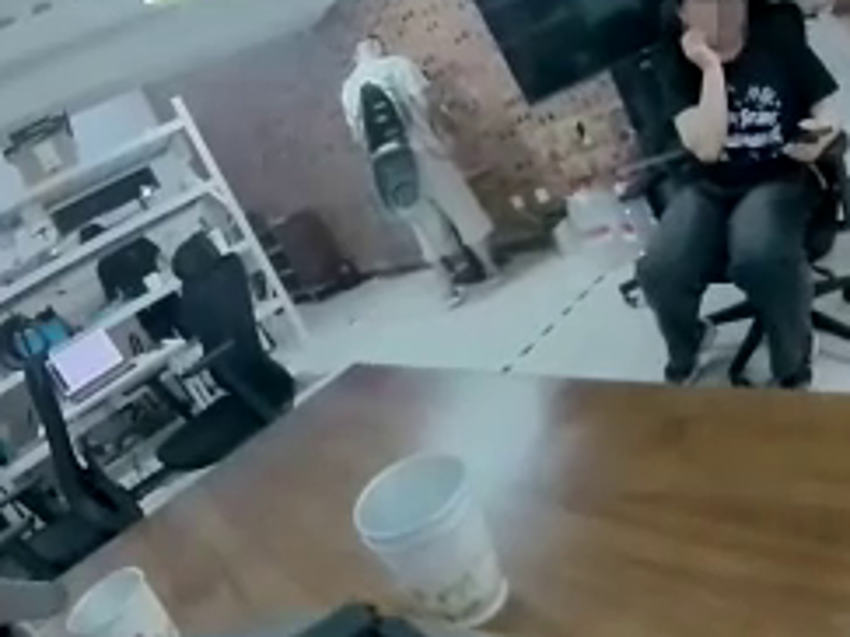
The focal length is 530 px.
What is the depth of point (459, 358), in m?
2.646
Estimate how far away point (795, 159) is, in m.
1.107
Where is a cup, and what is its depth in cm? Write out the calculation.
Position in the image: (452, 572)
Opposite edges: (382, 566), (485, 523)
Size in the image = √((485 - 382)² + (566 - 523)²) = 112 px
Physical size ≈ 6.5 cm
Depth = focal length · physical size / size in the image = 530 · 6.5 / 112 = 30.8 cm
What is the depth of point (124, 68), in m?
3.156
